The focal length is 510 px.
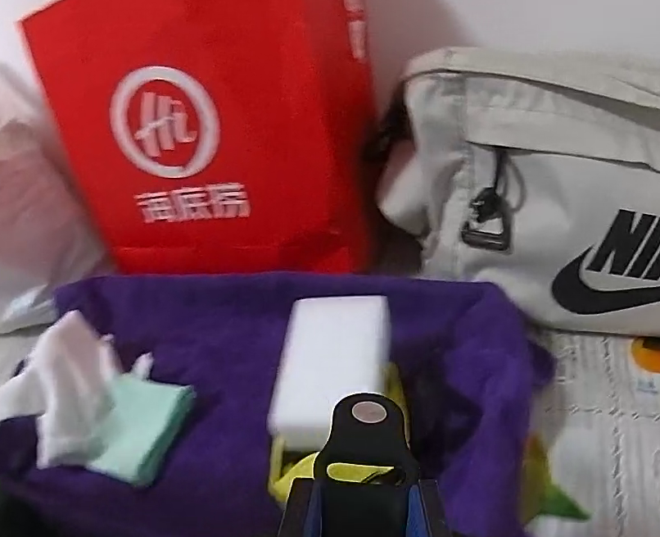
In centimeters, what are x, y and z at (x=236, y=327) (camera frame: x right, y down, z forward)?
(-6.9, 4.2, 36.7)

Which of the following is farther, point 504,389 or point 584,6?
point 584,6

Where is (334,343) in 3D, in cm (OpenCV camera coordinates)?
(0.2, 3.8, 25.4)

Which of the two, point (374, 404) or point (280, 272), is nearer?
point (374, 404)

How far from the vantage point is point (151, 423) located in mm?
290

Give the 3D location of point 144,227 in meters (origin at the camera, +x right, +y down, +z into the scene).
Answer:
(-0.150, -0.037, 0.393)

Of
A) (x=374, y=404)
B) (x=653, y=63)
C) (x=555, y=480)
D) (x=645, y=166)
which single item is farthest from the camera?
(x=653, y=63)

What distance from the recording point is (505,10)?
1.122ft

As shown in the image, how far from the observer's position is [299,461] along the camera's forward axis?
23.9cm

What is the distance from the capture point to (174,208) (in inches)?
14.54

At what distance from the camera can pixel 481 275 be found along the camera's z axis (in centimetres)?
31.6

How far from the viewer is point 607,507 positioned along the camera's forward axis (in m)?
0.21

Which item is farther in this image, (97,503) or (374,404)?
(97,503)

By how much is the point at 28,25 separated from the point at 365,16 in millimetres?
263

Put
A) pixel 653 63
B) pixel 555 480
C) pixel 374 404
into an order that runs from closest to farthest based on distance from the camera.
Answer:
pixel 374 404 → pixel 555 480 → pixel 653 63

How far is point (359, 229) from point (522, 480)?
0.682ft

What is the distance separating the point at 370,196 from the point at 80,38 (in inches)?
9.80

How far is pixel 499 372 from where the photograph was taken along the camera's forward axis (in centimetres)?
24.9

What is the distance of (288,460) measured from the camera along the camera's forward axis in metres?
0.25

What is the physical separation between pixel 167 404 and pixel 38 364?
95 mm

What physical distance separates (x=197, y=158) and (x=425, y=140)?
152 mm

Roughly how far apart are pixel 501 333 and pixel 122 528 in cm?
23.1

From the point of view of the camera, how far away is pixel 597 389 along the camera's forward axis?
0.898ft
